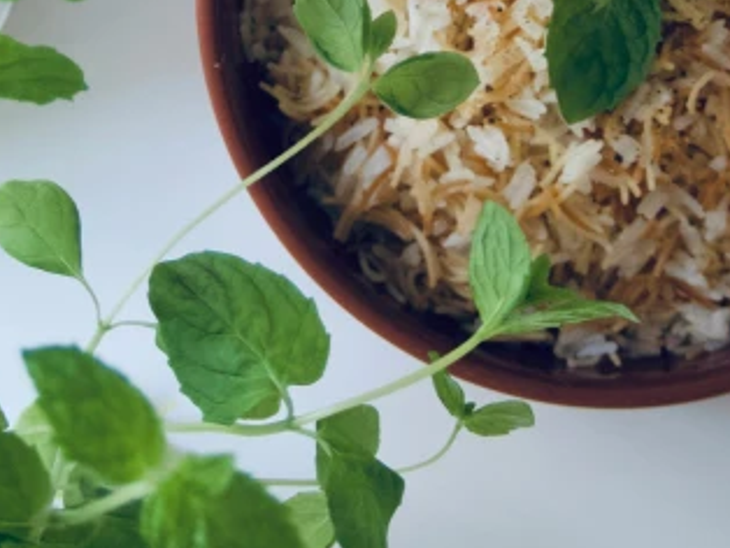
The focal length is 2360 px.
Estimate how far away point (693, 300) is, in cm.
50.7
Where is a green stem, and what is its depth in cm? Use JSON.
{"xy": [342, 405], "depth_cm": 43.5}
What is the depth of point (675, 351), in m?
0.515
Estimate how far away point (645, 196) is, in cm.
49.7
